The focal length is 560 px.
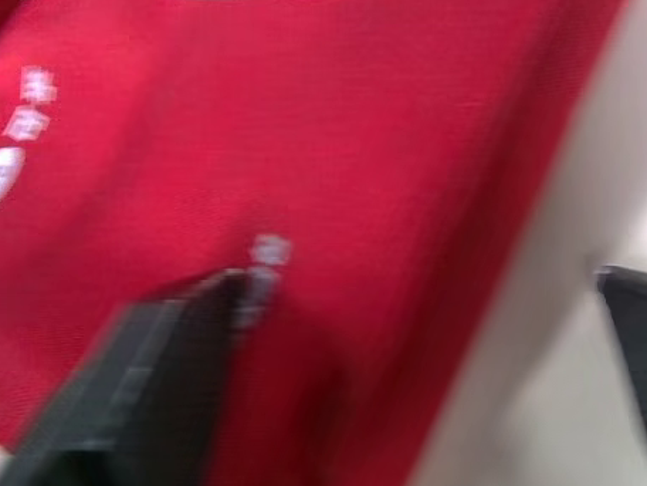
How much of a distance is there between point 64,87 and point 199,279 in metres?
0.076

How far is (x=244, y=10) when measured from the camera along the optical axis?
0.116 meters

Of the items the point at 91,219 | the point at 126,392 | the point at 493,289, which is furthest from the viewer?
the point at 91,219

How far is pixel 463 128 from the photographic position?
0.269ft

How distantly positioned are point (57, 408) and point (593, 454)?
8.1 cm

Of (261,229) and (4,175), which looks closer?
(261,229)

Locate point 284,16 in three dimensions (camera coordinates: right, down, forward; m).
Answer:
(-0.007, -0.044, 0.109)

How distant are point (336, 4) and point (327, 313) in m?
0.057

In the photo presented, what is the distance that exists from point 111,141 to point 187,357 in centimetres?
7.1

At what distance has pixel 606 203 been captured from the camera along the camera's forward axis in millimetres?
104

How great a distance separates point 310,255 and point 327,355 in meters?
0.017

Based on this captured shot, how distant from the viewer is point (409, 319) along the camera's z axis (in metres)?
0.082

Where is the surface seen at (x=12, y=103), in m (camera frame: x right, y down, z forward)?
(-0.080, -0.036, 0.148)

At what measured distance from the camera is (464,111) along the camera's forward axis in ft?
0.274

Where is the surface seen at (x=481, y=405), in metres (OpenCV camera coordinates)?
(0.029, 0.030, 0.099)

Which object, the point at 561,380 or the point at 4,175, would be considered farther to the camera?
the point at 4,175

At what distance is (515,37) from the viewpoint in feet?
0.281

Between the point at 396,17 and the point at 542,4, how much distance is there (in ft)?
0.079

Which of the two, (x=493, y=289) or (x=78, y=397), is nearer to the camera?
(x=78, y=397)

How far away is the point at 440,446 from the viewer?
0.329 feet

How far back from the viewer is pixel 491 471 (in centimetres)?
9.6

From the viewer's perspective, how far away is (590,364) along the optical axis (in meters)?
0.095

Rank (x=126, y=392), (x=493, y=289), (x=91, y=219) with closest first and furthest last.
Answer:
(x=126, y=392) → (x=493, y=289) → (x=91, y=219)
